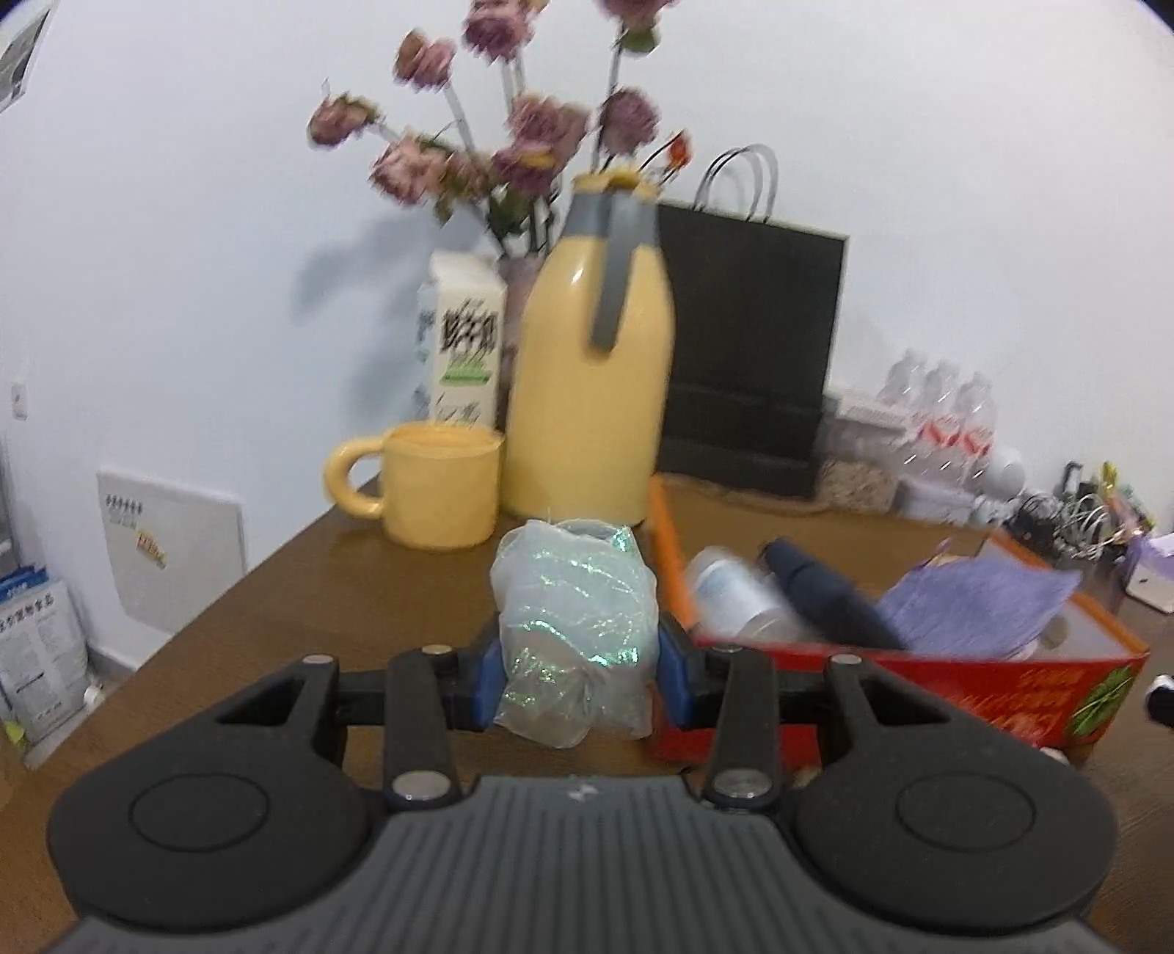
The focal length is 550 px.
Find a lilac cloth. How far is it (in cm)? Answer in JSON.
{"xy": [963, 607], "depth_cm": 25.8}
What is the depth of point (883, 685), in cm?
8.4
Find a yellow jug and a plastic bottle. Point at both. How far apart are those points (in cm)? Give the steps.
Yellow jug: pixel (596, 323), depth ≈ 40.5 cm
Plastic bottle: pixel (739, 607), depth ≈ 26.6 cm
Offset in the image plane ≈ 19.9 cm
Depth offset = 40.5 − 26.6 = 13.9 cm
Distance = √(offset in the image plane² + depth offset²) = √(19.9² + 13.9²) = 24.3 cm
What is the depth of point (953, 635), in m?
0.239
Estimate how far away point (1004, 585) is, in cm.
24.5
